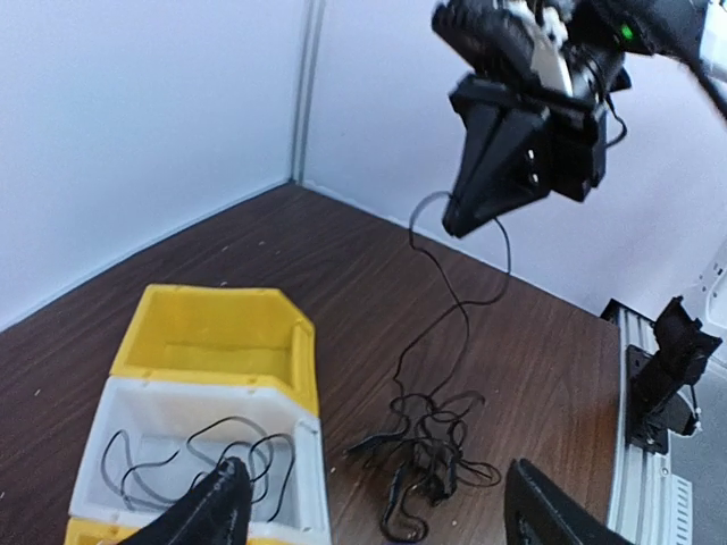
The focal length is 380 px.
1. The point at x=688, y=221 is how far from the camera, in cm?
Around 47.6 centimetres.
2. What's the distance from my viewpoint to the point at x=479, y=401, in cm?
Around 40.2 centimetres.
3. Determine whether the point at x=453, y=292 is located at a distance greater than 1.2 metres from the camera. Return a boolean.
False
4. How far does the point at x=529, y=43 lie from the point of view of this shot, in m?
Around 0.151 metres.
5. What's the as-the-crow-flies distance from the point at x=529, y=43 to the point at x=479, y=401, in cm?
Around 35.5 centimetres.
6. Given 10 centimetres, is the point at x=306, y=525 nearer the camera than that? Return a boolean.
False
